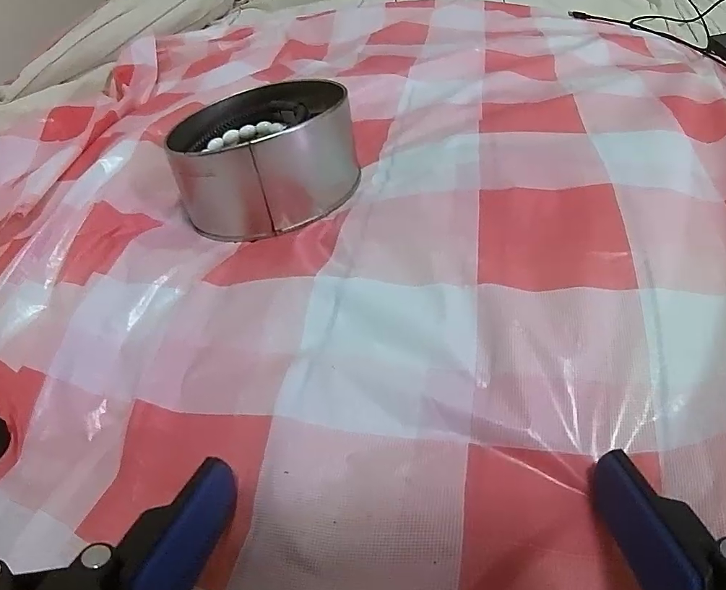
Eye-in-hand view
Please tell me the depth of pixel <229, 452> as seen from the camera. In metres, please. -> 0.123 m
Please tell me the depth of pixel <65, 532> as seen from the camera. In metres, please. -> 0.104 m
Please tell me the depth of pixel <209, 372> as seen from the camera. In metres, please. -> 0.144 m
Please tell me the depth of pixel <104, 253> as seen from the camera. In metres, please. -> 0.202 m
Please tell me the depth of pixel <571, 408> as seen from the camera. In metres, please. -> 0.108 m
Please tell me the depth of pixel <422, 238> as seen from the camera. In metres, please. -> 0.161 m
